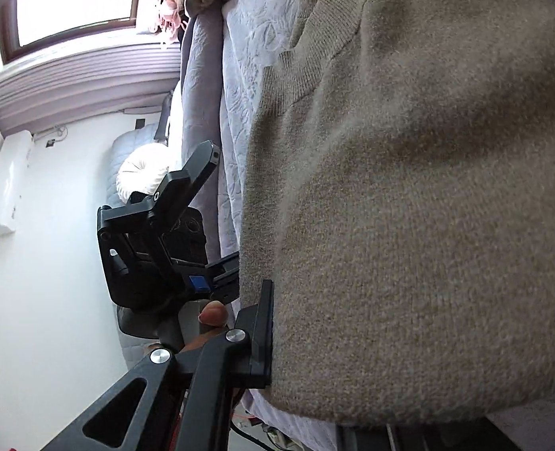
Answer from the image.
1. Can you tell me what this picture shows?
A sideways view of a room where a black gripper device is held up to a brownish knit garment lying on a quilted bed cover, with a white wall behind.
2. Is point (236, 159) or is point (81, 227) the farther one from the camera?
Point (81, 227).
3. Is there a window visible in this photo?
Yes, part of one.
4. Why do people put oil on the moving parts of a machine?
Oil reduces friction, so the parts move smoothly and wear out more slowly.
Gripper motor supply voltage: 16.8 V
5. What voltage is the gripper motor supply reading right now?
16.8 V
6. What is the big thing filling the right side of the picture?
A brownish knit garment.
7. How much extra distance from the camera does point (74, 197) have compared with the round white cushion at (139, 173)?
0.23m.
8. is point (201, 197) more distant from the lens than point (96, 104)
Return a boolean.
False
